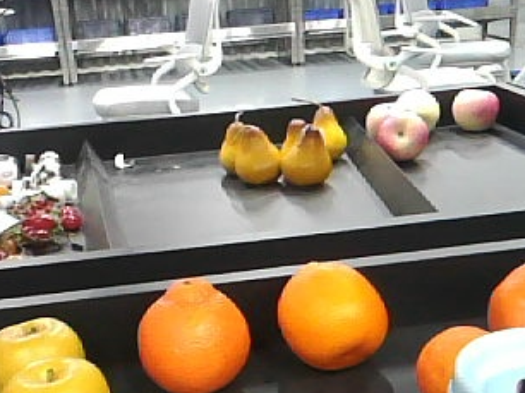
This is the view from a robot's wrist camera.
Question: Suppose someone pokes the apple so it slides right in the picture; does it go toward the centre or away from the centre of the frame?
Answer: away from the centre

Question: Suppose the planner mirrors the frame horizontally. Which side, right or left, holds the apple?
Answer: left

